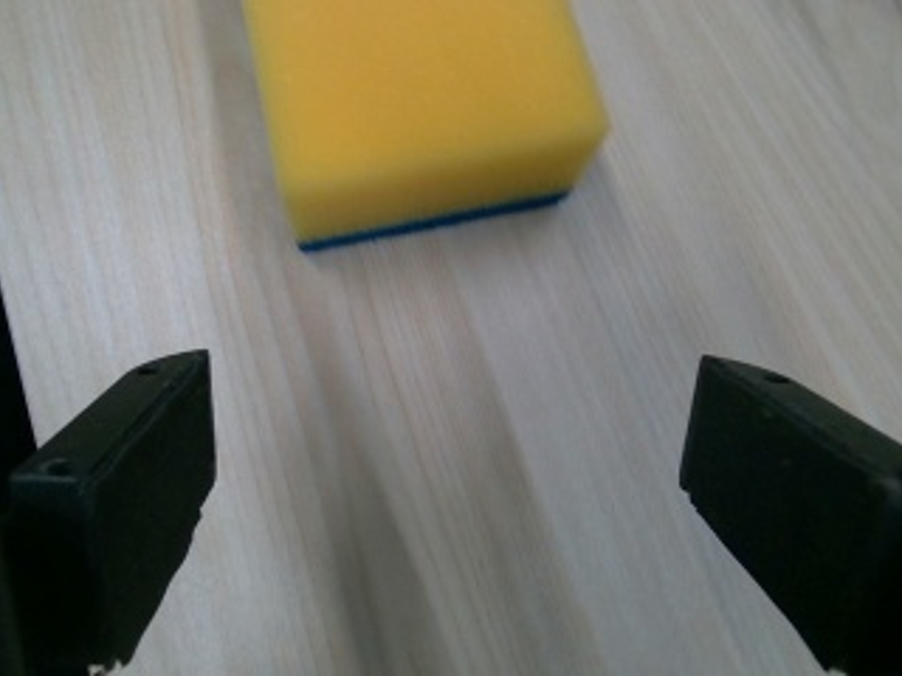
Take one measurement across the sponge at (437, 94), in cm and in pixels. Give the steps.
Physical size: about 7.0 cm
Opposite edges: (268, 127), (589, 65)
Size in pixels = sqrt((589 - 268)^2 + (127 - 65)^2) = 327 px
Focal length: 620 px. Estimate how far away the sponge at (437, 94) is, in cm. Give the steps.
Distance from the camera = focal length * physical size / size in pixels = 620 * 7.0 / 327 = 13.3 cm
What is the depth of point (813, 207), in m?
0.160
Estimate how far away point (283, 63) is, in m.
0.129
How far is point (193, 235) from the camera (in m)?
0.154
